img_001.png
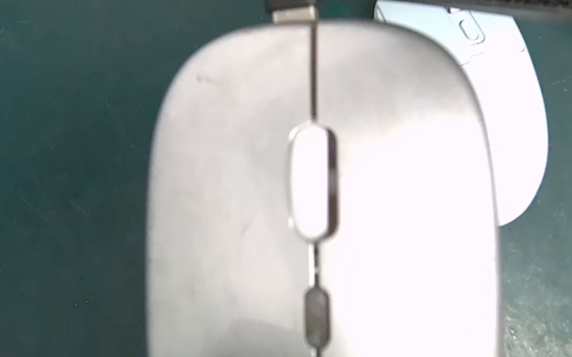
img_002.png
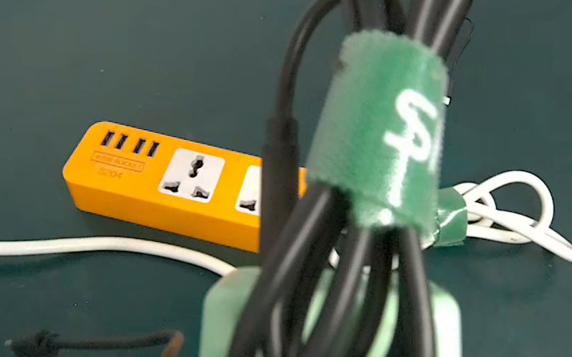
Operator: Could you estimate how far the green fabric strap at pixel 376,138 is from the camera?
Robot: Around 2.6 inches.
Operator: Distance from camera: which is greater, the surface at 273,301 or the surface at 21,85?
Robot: The surface at 21,85.
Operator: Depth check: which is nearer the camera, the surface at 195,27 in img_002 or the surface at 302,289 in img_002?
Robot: The surface at 302,289 in img_002.
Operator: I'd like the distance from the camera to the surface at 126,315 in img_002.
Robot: Around 11.3 inches.
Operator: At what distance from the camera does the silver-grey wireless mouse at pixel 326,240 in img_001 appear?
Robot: Around 2.9 inches.
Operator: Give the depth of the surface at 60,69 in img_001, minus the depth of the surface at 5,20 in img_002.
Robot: -8.6 inches.
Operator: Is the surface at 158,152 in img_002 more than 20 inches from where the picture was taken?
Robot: No.
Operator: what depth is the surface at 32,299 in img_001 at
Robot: Around 7.4 inches.
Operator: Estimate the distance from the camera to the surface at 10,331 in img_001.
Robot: Around 7.4 inches.
